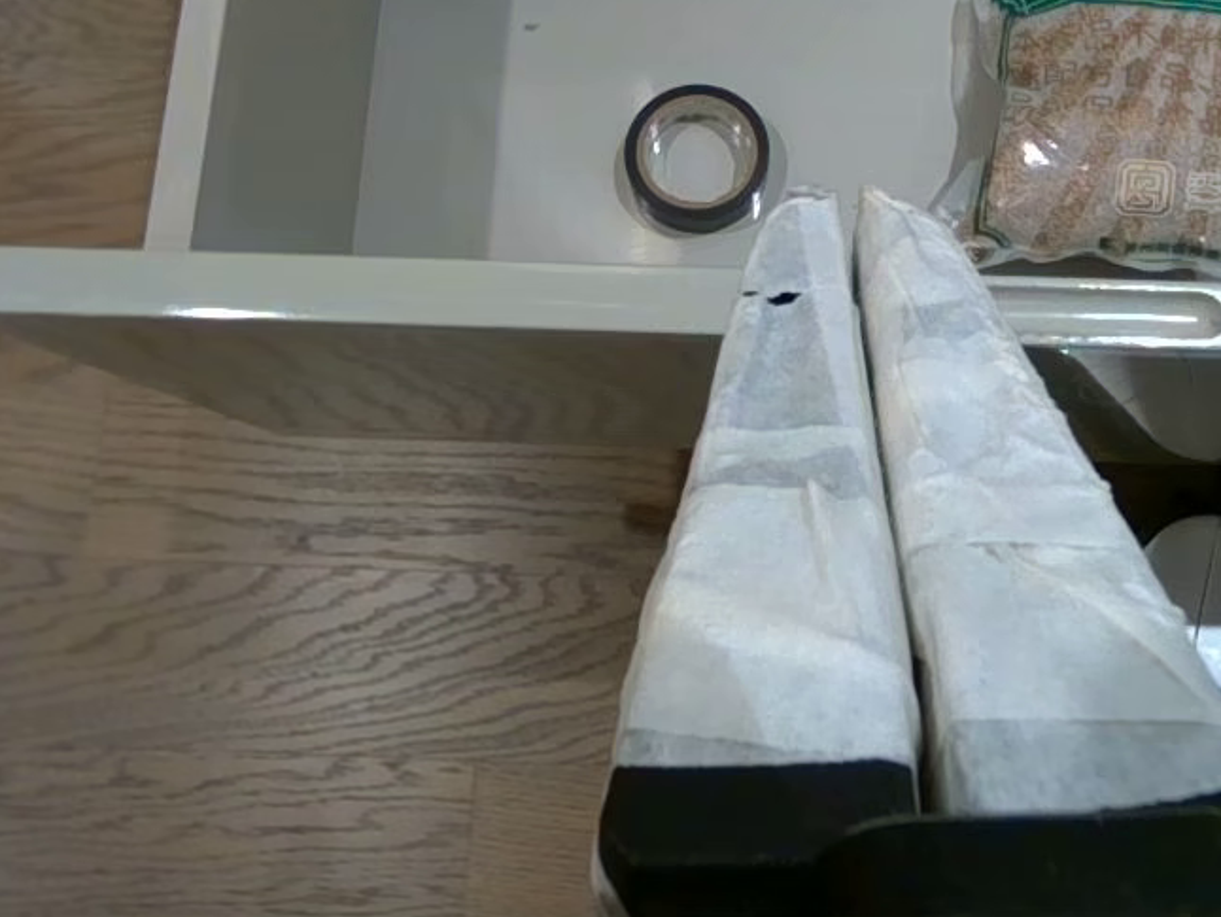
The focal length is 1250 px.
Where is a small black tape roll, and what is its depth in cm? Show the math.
Pixel: (700, 103)
Edges: (695, 86), (695, 233)
Apparent span = 233 - 86 = 147 px
True span: about 6.7 cm
Depth = focal length * true span / apparent span = 1250 * 6.7 / 147 = 57.0 cm
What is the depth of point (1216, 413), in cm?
38.5
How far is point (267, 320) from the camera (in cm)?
32.9
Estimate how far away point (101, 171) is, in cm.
98.7
